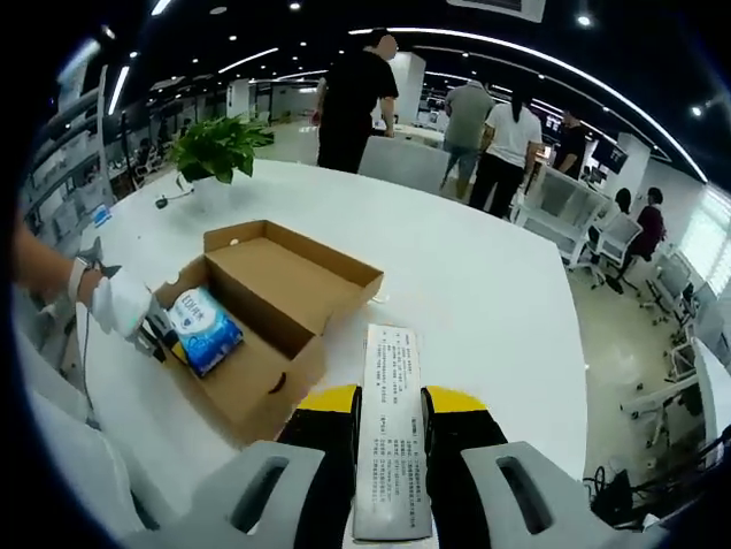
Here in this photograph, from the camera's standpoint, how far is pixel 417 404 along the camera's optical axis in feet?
0.301

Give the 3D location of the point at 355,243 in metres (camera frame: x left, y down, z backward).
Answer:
(0.024, -0.076, -0.591)

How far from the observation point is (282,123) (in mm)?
5467

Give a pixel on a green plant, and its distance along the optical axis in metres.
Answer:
(215,147), 0.574 metres

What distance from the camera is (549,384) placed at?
30.5 cm

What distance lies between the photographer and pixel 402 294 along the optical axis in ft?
1.535

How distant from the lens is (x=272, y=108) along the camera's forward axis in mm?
5309

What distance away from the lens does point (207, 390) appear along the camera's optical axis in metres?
0.278

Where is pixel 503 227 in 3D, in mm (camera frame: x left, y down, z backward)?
(-491, -172, -754)

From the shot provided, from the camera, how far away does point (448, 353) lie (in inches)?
14.36

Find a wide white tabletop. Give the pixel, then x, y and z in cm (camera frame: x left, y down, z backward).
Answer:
(481,286), at (-25.8, 2.5, -50.0)

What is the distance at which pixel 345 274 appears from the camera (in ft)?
1.370

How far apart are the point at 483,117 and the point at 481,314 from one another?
2.238m

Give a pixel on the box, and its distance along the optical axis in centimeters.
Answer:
(278, 297), 32.1 centimeters

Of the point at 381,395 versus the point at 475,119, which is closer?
the point at 381,395

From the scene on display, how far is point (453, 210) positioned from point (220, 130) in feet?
2.781

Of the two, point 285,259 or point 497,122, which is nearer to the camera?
point 285,259

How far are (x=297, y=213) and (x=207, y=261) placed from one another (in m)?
0.370

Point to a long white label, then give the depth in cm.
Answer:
(387, 436), 8.0 cm

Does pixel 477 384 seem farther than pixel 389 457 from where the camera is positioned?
Yes

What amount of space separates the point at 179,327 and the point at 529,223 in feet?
5.631
